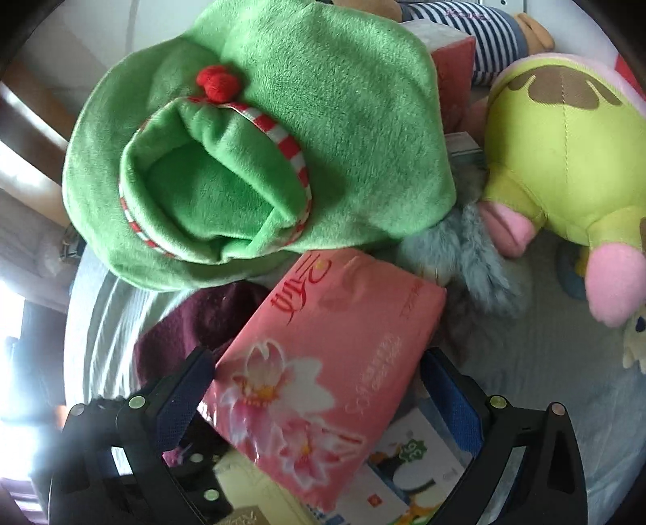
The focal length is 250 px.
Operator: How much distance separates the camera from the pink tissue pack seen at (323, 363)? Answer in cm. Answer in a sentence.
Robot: The z-distance from the camera to the pink tissue pack seen at (323, 363) is 9.3 cm.
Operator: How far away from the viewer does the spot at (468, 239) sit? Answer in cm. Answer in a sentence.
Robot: The distance between the lens and the spot at (468, 239) is 10.3 cm.
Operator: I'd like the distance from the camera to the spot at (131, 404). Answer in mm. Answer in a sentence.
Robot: The spot at (131, 404) lies at roughly 58 mm from the camera.
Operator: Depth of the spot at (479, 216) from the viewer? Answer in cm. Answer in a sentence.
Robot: In this image, the depth of the spot at (479, 216) is roughly 10.4 cm.
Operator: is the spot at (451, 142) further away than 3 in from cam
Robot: yes
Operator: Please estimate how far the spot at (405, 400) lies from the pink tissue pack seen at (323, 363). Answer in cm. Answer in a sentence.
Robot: Measured in 3D, the distance from the spot at (405, 400) to the pink tissue pack seen at (323, 363) is 7.7 cm.
